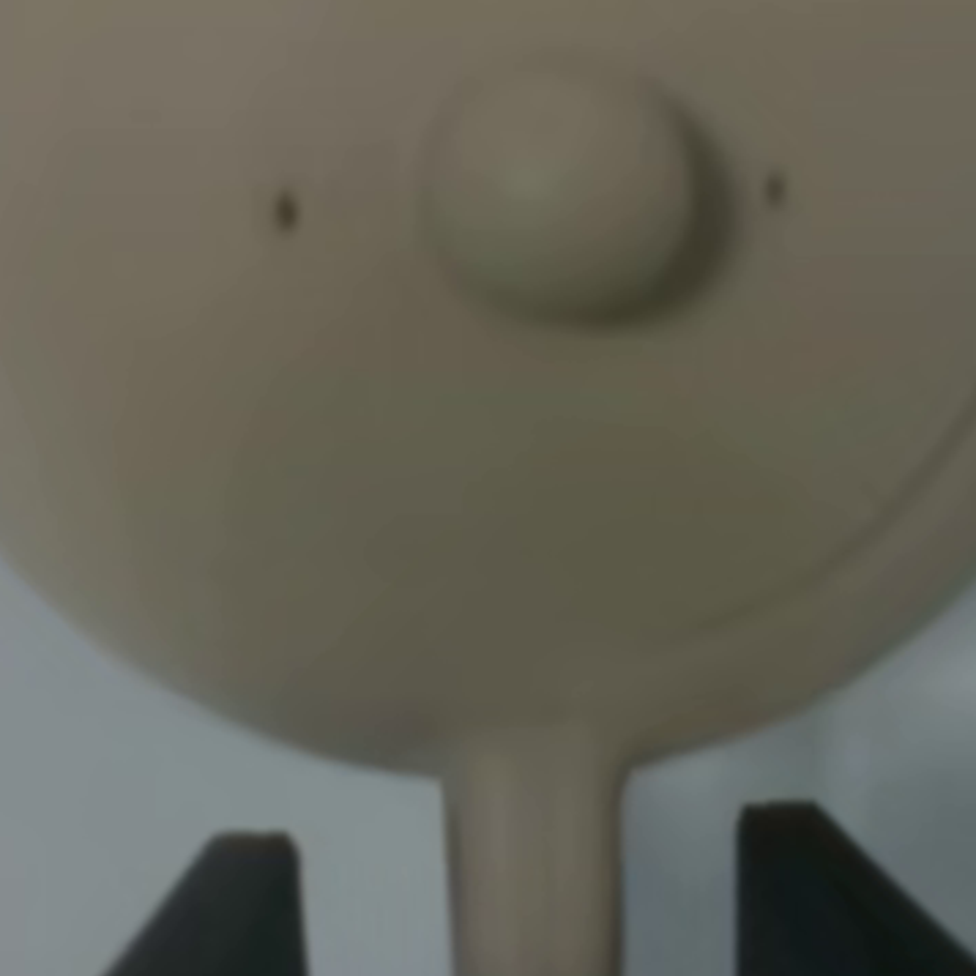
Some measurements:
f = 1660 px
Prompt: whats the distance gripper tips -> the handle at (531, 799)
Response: 0.3 inches.

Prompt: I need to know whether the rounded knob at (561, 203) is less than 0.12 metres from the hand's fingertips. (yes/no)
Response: Yes.

